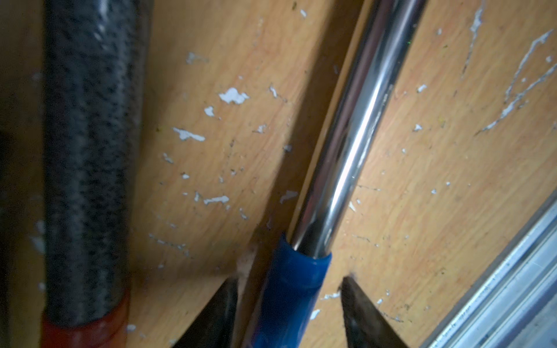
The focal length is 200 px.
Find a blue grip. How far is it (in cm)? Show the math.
Pixel: (295, 286)
Opposite edges: (261, 290), (313, 309)
Span in pixels = √((313 - 261)² + (309 - 290)²) = 55 px
True span ≈ 2.4 cm
Depth = focal length × true span / span in pixels = 200 × 2.4 / 55 = 8.7 cm
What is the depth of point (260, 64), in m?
0.081
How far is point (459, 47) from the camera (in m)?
0.094
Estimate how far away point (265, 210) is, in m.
0.098
